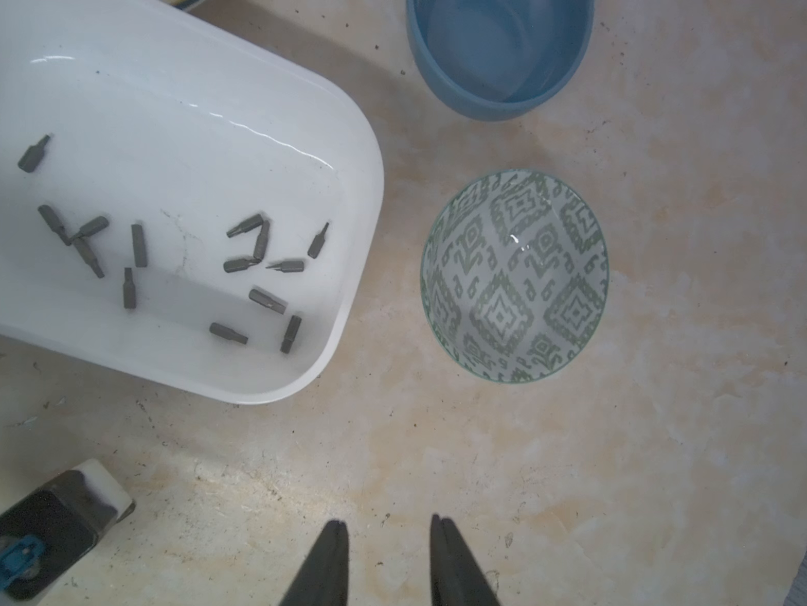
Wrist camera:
**Which way is the grey-patterned bowl at [515, 262], left or right of the gripper jaws? Return JSON.**
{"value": "right"}

**Which way is the blue bowl at [498, 52], left or right of the gripper jaws? Return JSON.**
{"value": "right"}

**So how far away from us is the blue bowl at [498, 52] in this picture, in cm? Return JSON.**
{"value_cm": 24.6}

**Is moving up or moving down in the wrist cam view what aims the gripper at the grey-patterned bowl at [515, 262]? Return JSON.**
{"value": "up"}

**What advance is still needed to bring the fingertips level with the grey-patterned bowl at [515, 262], in cm? Return JSON.**
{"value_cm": 18.1}

**Vertically, in the gripper's view, how far is the blue bowl at [498, 52] from the jaws' center line, in cm? Return JSON. Use signs: + is up.**
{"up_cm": 13.8}

